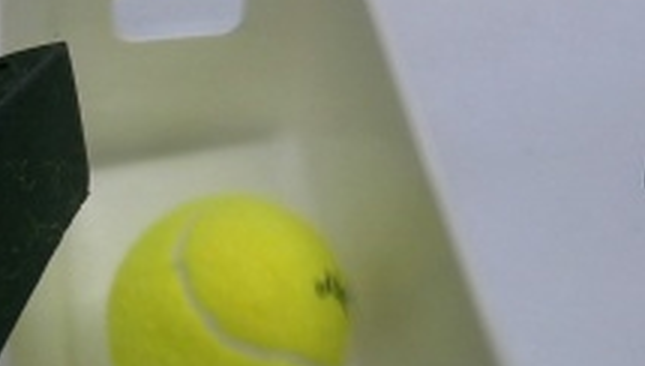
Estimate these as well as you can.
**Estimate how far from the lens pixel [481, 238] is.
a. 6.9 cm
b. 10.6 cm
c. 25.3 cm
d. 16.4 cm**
c.

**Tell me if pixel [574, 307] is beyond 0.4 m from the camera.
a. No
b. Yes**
a.

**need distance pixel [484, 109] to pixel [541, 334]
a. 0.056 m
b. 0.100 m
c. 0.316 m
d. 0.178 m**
b.

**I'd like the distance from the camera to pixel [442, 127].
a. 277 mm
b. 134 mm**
a.

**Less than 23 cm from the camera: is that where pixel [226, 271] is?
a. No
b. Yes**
b.

